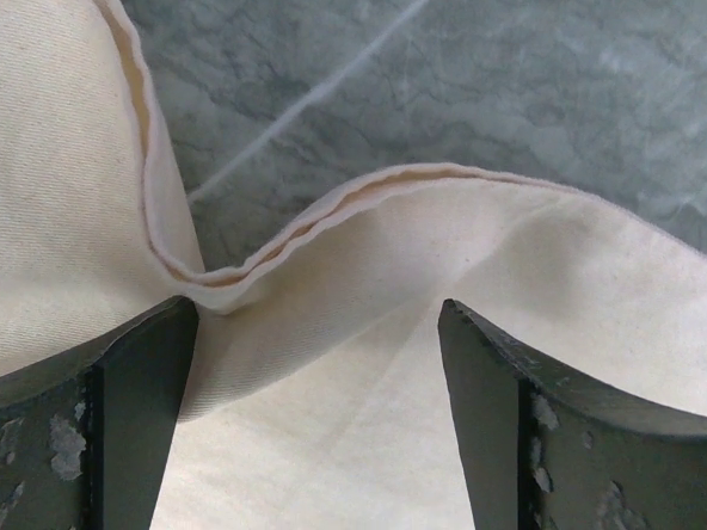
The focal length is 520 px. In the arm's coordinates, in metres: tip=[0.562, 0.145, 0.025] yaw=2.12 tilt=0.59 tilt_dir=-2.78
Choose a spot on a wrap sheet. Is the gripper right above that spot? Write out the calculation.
Wrap sheet: pixel (12, 226)
Where the gripper would land: (315, 307)
Gap right in the image ≈ -0.078 m
Gap up in the image ≈ 0.026 m
Image right, in the arm's axes = (cos(yaw), sin(yaw)) = (cos(2.12), sin(2.12)) = (-0.522, 0.853)
Image up, in the arm's axes = (-sin(yaw), cos(yaw)) = (-0.853, -0.522)
Move = gap right × image right + gap up × image up = -0.078 × (-0.522, 0.853) + 0.026 × (-0.853, -0.522) = (0.019, -0.080) m
New position = tip + move = (0.562, 0.145) + (0.019, -0.080) = (0.581, 0.065) m
Distance to move = √(0.019² + (-0.080)²) = 0.082 m
Lined up (within 0.02 m)? 0.082 ≥ 0.02, so no
